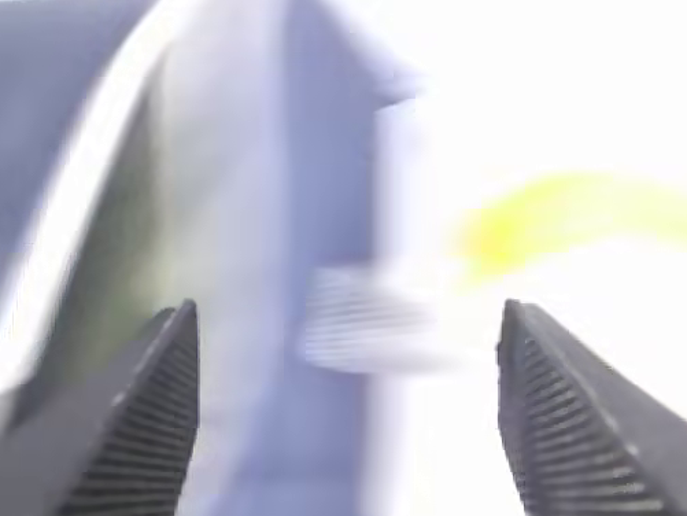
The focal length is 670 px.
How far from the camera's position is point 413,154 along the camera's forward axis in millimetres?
260

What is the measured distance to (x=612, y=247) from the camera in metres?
0.221

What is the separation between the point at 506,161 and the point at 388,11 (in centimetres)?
7.7

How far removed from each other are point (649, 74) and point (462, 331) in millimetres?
111

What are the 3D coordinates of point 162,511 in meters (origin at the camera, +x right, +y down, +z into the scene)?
(-0.027, 0.037, 0.104)

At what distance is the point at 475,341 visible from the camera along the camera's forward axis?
0.255 metres

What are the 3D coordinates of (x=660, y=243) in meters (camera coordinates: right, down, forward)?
(0.100, -0.005, 0.212)

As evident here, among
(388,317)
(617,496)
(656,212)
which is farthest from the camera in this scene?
(388,317)

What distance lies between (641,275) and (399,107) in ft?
0.352

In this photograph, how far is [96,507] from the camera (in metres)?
0.078

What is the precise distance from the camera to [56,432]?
8.1 cm

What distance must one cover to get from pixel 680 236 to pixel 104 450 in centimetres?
18.6

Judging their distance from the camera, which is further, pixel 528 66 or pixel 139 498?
pixel 528 66

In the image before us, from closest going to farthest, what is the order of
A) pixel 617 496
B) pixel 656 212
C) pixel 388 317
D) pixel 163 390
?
1. pixel 617 496
2. pixel 163 390
3. pixel 656 212
4. pixel 388 317

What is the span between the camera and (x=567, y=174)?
22.6 centimetres

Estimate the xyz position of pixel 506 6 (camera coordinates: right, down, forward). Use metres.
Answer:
(0.057, -0.089, 0.231)

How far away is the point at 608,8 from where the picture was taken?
21.1cm

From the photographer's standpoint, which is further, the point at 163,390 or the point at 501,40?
the point at 501,40

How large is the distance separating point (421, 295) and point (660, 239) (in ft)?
0.295

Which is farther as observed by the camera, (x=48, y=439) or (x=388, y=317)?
(x=388, y=317)

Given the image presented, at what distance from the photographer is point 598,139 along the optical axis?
21.8 cm

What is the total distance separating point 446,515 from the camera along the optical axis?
0.898ft
